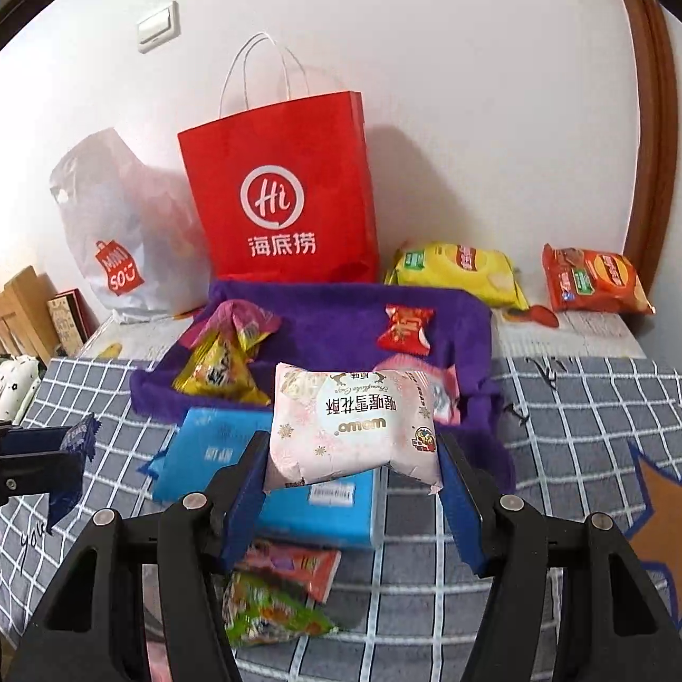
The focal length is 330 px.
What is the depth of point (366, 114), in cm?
36.7
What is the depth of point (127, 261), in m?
0.388
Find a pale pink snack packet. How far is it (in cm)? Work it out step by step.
Position in the image: (336, 423)
Endpoints: (272, 427), (434, 429)
Size in the image = sqrt((434 - 272)**2 + (429 - 427)**2) = 162 px
Real size ~ 5.6 cm
Distance = focal length * real size / size in the image = 330 * 5.6 / 162 = 11.4 cm
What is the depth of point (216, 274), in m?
0.467
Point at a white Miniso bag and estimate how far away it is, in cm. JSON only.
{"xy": [134, 235], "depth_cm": 35.3}
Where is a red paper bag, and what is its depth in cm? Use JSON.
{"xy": [281, 175], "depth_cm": 33.0}
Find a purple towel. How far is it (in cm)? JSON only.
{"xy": [330, 328], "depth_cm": 38.4}
